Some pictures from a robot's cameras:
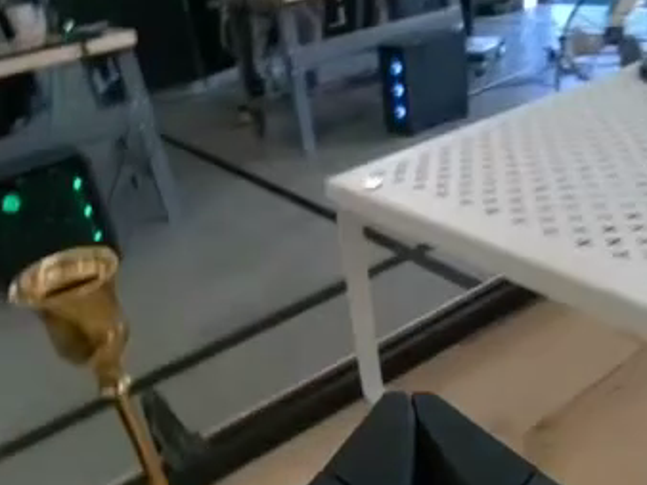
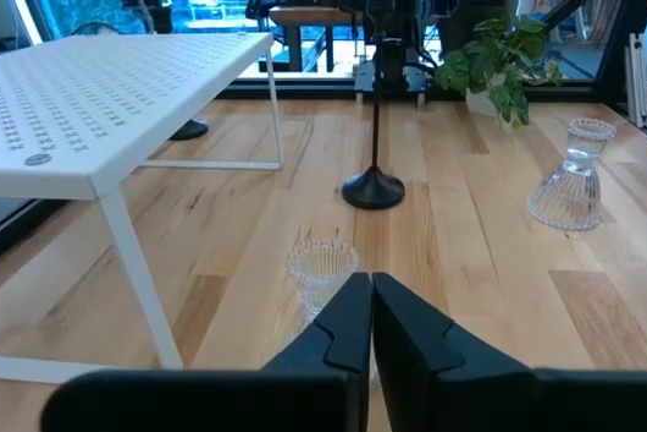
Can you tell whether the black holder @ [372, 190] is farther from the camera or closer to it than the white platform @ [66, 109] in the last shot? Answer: farther
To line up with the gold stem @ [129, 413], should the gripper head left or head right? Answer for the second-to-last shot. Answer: left
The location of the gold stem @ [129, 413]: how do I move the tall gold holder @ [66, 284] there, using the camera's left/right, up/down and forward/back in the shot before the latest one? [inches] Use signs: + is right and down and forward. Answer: (+0.4, +1.8, +1.0)
